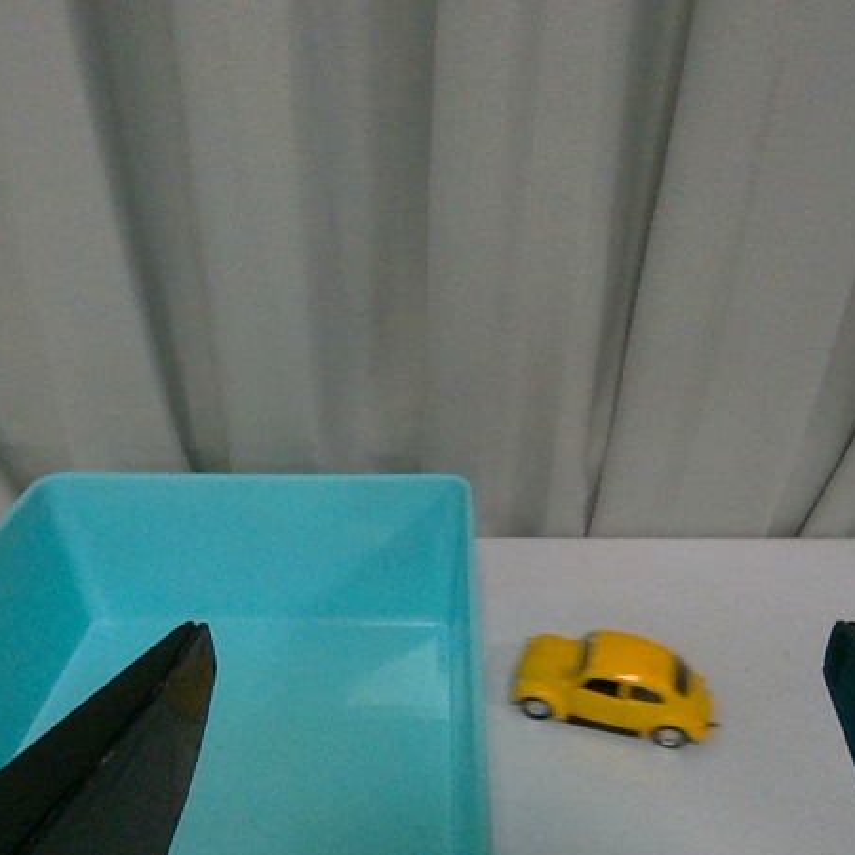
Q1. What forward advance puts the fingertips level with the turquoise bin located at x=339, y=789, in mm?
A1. 166

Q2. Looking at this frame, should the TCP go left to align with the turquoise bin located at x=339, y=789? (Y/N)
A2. Y

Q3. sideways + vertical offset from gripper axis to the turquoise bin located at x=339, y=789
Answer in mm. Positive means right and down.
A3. (-57, 253)

